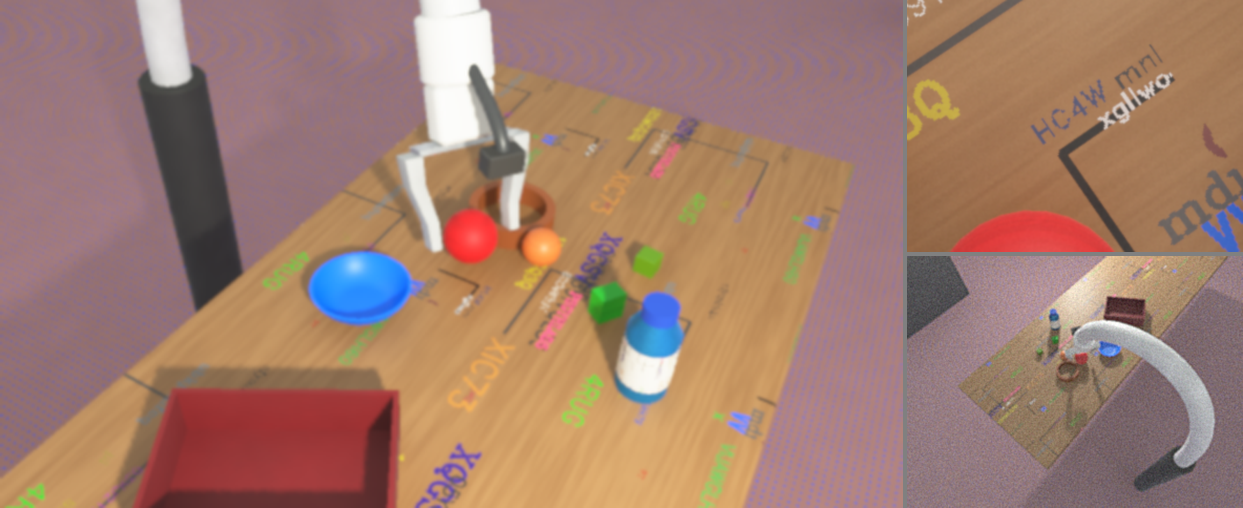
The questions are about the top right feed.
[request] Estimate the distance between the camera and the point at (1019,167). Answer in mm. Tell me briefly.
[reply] The point at (1019,167) sits about 132mm away.
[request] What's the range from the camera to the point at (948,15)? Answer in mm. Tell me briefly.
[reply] Around 131mm.
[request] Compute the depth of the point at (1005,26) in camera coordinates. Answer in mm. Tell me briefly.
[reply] Roughly 134mm.
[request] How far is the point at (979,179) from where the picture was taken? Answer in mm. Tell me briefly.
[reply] About 130mm from the camera.
